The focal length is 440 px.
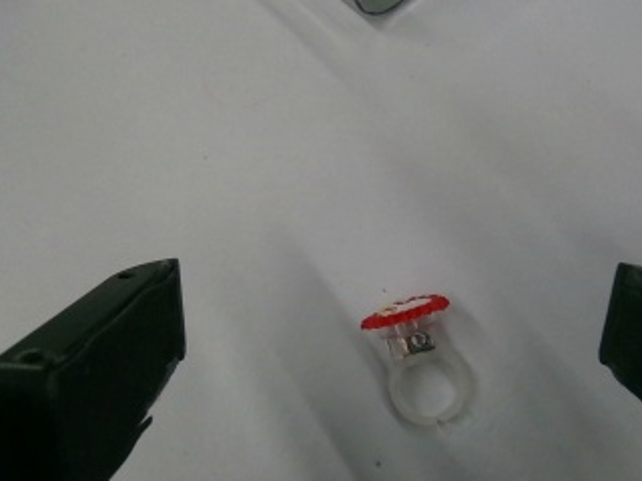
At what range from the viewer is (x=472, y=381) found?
0.380 ft

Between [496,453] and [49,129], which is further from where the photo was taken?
[49,129]

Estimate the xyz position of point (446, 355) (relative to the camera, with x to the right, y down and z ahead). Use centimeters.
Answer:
(3.5, 3.2, 12.0)

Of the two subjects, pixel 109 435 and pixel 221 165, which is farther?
pixel 221 165

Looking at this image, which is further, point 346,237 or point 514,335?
point 346,237

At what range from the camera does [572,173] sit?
128mm

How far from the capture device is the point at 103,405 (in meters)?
0.06

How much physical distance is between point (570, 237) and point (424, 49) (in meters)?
0.09

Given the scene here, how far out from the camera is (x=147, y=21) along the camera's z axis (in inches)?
7.72

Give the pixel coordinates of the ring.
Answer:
(416,353)

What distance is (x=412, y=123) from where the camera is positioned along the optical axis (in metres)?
0.15

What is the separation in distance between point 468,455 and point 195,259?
10.2 cm

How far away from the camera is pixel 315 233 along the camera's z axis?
0.14 meters

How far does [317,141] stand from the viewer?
0.15 meters

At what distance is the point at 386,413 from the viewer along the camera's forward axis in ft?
0.39

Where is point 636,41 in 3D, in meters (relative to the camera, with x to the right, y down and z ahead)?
(0.106, -0.067, 0.139)

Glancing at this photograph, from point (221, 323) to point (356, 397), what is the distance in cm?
4.8

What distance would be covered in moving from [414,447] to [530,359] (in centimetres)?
3.9
